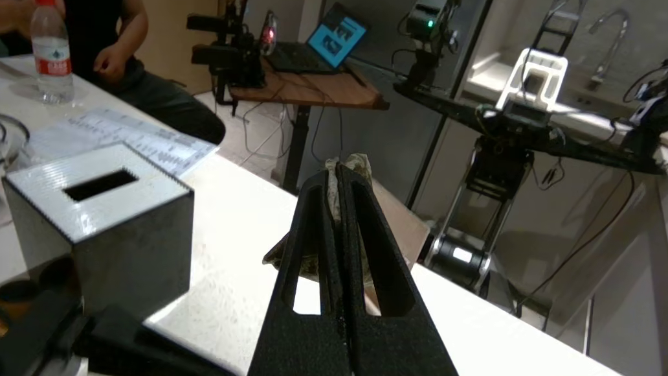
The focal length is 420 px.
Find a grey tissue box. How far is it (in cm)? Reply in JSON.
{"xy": [111, 222], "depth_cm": 39.6}
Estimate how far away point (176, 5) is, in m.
2.721
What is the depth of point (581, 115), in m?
1.159
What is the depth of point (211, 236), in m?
0.624
